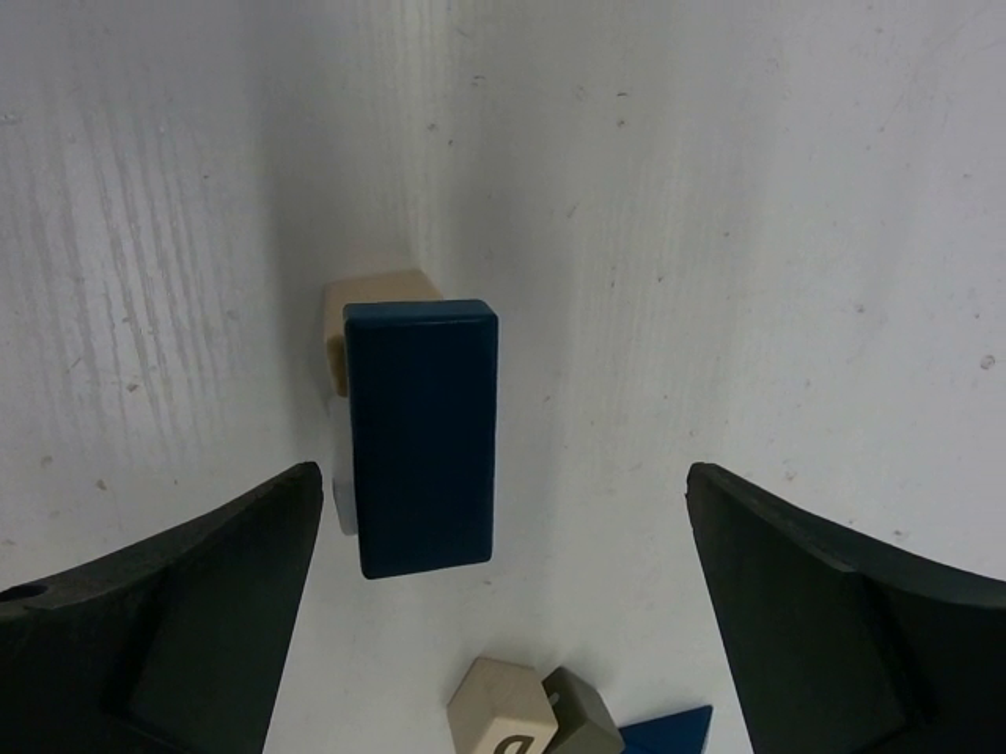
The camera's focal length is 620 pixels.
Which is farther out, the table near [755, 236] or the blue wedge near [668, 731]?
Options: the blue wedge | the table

the blue wedge

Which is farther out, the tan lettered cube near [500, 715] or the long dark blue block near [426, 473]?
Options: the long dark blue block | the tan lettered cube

the tan lettered cube

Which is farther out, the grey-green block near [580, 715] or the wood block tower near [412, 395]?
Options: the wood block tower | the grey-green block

the grey-green block

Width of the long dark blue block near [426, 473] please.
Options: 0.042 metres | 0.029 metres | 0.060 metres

0.029 metres

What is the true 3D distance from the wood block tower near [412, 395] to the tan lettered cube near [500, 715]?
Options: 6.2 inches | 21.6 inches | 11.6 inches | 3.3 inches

6.2 inches

